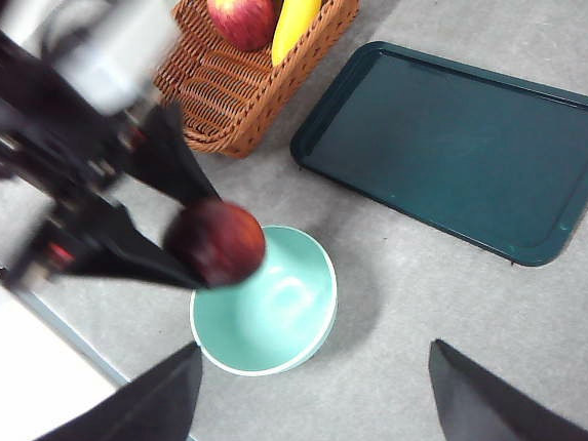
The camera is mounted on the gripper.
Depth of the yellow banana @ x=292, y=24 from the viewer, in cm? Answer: Approximately 47.0 cm
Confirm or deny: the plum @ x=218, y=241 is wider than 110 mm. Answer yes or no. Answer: No
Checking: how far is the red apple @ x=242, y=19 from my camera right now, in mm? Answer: Approximately 492 mm
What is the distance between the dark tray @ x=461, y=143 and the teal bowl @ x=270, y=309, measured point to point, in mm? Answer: Approximately 227 mm
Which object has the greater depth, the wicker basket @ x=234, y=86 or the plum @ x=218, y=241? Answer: The wicker basket
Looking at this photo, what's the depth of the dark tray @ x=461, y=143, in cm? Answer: Approximately 41.7 cm
